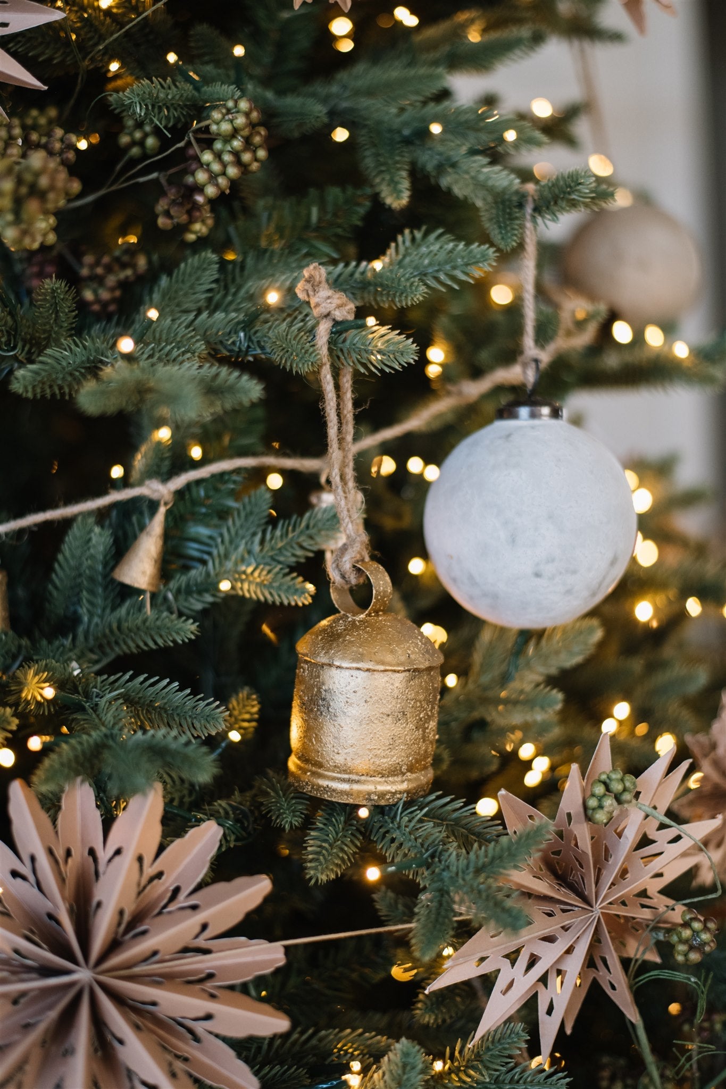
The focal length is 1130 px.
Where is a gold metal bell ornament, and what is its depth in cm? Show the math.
Location: (366, 702)
Edges: (359, 803), (370, 561)
Size in pixels = √((370 − 359)² + (803 − 561)²) = 242 px
True size ≈ 9.6 cm
Depth = focal length × true size ÷ size in pixels = 1130 × 9.6 ÷ 242 = 44.8 cm
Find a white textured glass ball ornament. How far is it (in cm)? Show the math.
Location: (530, 519)
Edges: (519, 626), (541, 402)
Size in pixels = √((541 − 519)² + (626 − 402)²) = 225 px
True size ≈ 9.4 cm
Depth = focal length × true size ÷ size in pixels = 1130 × 9.4 ÷ 225 = 47.2 cm
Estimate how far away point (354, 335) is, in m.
0.447
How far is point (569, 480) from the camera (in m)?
0.462
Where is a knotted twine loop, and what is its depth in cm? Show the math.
Location: (336, 425)
Edges: (317, 264), (354, 584)
Size in pixels = √((354 − 317)² + (584 − 264)²) = 322 px
True size ≈ 13.2 cm
Depth = focal length × true size ÷ size in pixels = 1130 × 13.2 ÷ 322 = 46.3 cm
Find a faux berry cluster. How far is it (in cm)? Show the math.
Location: (214, 168)
Edges: (170, 230), (255, 106)
Size in pixels = √((255 − 170)² + (230 − 106)²) = 150 px
True size ≈ 6.2 cm
Depth = focal length × true size ÷ size in pixels = 1130 × 6.2 ÷ 150 = 46.7 cm
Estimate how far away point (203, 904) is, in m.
0.382
